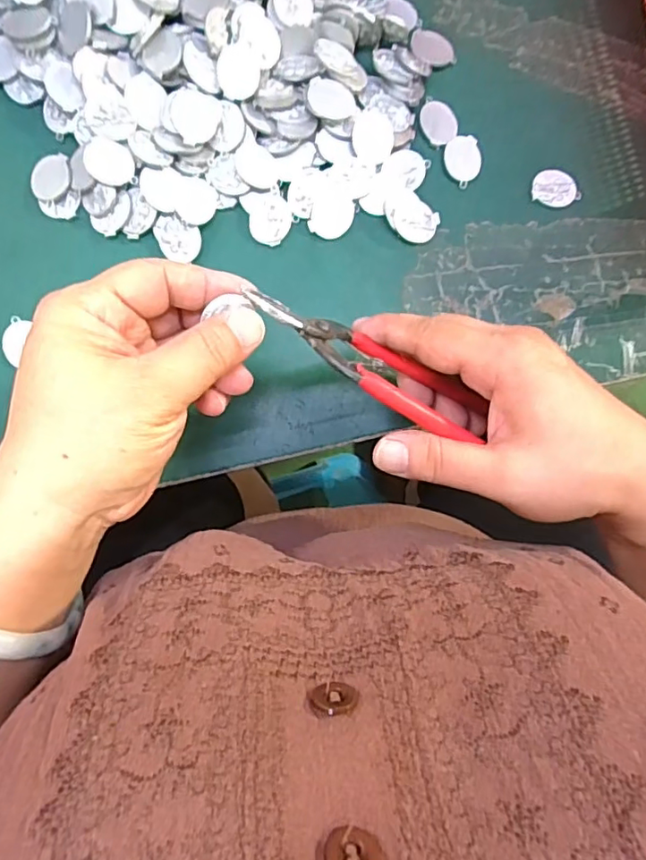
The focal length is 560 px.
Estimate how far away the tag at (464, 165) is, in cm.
31.1
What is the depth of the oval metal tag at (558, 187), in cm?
31.6
